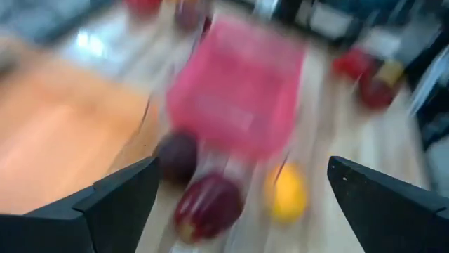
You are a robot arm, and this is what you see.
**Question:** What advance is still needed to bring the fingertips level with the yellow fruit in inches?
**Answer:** 6.0 inches forward.

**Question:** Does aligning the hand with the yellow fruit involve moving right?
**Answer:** yep

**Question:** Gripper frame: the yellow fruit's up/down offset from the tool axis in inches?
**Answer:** Jog 4.9 inches down.

